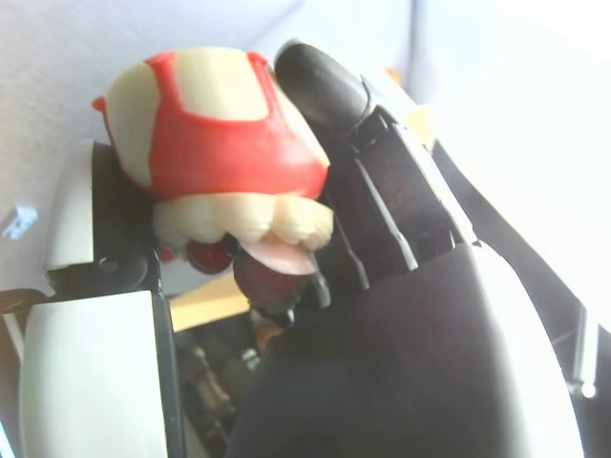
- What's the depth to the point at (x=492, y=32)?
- 31.9 cm
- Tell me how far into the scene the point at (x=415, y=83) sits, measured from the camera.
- 46.3 cm
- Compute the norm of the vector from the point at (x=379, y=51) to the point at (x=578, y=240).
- 38.0 cm
